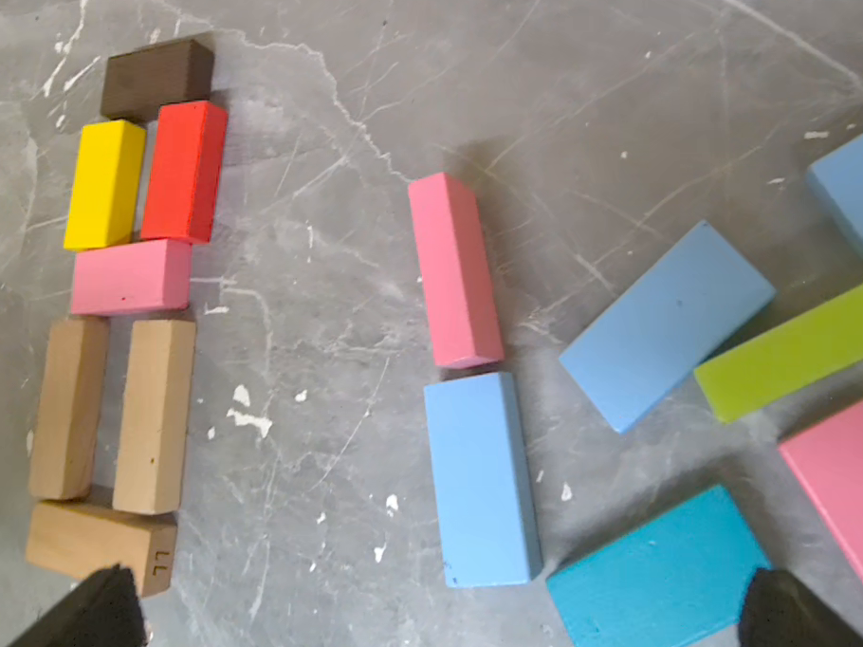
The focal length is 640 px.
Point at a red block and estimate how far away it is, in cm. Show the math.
Pixel: (189, 138)
Edge pixels: (175, 239), (194, 101)
Span in the image = √((194 − 175)² + (239 − 101)²) = 139 px
Actual span ≈ 6.0 cm
Depth = focal length × actual span / span in the image = 640 × 6.0 / 139 = 27.6 cm
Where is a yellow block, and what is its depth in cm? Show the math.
Pixel: (106, 182)
Edge pixels: (96, 248), (115, 120)
Span in the image = √((115 − 96)² + (248 − 120)²) = 129 px
Actual span ≈ 6.0 cm
Depth = focal length × actual span / span in the image = 640 × 6.0 / 129 = 29.8 cm
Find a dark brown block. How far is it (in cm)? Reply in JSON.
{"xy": [156, 76], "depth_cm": 31.2}
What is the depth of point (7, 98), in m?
0.385
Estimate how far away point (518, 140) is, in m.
0.242
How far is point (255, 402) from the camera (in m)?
0.268
